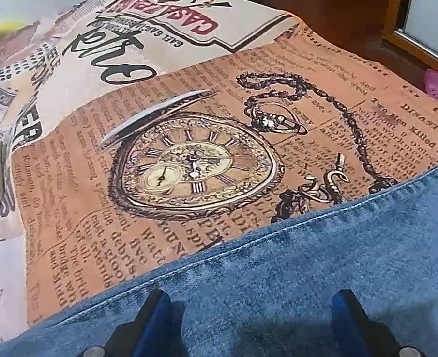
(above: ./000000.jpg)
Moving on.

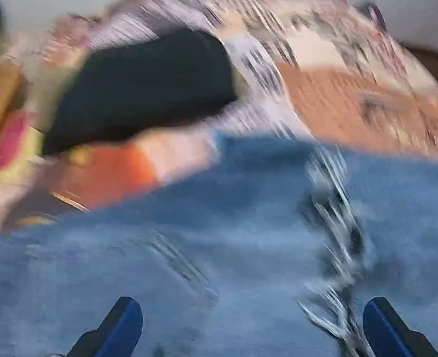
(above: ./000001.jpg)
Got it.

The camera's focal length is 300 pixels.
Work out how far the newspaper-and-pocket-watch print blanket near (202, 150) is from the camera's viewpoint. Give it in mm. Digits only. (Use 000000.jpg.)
245
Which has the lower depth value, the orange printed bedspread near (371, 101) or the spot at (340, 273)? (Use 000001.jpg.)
spot at (340, 273)
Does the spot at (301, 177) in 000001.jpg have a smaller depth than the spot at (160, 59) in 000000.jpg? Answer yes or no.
yes
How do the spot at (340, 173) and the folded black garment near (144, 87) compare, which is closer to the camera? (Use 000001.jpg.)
spot at (340, 173)
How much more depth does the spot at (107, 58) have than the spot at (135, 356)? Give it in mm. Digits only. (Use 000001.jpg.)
263
